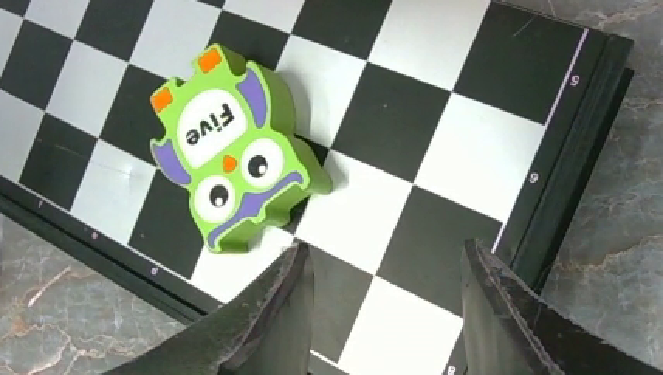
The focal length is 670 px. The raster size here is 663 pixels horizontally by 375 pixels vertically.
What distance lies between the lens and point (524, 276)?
0.217 meters

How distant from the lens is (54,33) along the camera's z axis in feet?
1.052

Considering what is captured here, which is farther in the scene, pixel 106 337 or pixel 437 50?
pixel 106 337

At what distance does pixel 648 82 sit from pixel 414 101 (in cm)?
8.9

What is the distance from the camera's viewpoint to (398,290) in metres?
0.235

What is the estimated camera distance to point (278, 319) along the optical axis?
0.336 ft

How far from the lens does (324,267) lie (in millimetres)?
248

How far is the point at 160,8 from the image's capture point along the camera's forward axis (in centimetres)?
29.5

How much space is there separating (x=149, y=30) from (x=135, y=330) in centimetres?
14.0

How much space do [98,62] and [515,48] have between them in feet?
0.605

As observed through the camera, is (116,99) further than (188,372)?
Yes

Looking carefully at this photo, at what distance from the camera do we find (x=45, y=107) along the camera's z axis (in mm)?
318

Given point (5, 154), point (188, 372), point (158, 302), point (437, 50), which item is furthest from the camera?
point (5, 154)

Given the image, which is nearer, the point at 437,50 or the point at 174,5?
the point at 437,50

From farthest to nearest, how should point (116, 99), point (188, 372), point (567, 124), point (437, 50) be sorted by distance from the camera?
point (116, 99) → point (437, 50) → point (567, 124) → point (188, 372)

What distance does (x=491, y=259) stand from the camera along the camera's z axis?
130 mm

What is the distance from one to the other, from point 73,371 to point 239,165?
0.543 feet

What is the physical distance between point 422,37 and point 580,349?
17.4 cm

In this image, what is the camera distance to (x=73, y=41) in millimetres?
315

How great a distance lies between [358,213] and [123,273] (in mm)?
107

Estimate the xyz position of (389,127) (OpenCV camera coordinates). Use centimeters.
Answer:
(2.2, -2.2, 24.3)

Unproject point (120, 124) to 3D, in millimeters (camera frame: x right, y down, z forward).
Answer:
(-90, -27, 297)

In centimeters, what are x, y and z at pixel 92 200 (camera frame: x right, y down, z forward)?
(-10.2, 0.6, 29.9)
